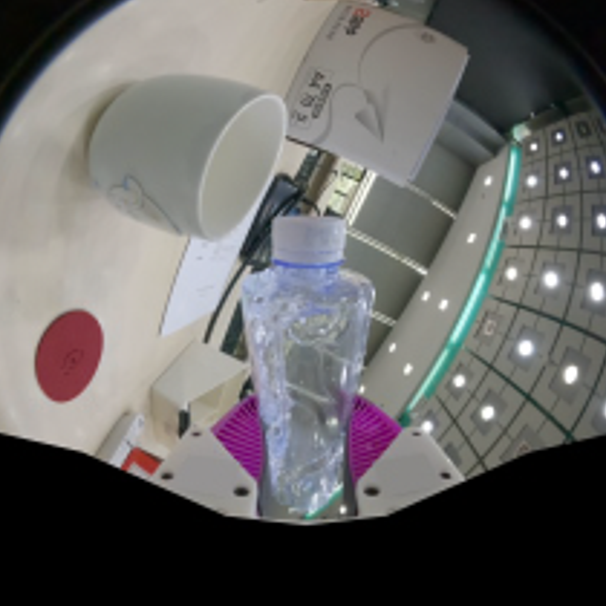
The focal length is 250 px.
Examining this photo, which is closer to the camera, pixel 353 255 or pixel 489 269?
pixel 489 269

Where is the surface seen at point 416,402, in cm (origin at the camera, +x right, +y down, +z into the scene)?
(167.3, 148.4, 324.8)

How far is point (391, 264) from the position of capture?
4867 mm

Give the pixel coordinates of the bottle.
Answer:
[304,379]

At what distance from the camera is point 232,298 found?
0.61m

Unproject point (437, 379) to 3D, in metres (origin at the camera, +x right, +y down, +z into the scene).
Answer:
(1.888, 1.096, 3.087)

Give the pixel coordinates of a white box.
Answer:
(382,85)

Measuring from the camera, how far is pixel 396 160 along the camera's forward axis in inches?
11.75

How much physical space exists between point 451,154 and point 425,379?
14.438ft

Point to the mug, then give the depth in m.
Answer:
(180,148), 0.072 m

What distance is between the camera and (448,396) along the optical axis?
2594mm

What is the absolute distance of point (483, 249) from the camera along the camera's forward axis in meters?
2.98

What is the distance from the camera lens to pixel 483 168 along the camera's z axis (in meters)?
3.46

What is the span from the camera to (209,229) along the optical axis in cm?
11.0

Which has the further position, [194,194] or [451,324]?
[451,324]

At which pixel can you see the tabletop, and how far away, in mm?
[99,278], 151 mm

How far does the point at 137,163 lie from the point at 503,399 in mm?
2723

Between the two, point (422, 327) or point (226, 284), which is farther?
point (422, 327)

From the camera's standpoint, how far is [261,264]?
566 millimetres

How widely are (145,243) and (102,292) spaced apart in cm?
6.4

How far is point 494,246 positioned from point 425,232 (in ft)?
6.19
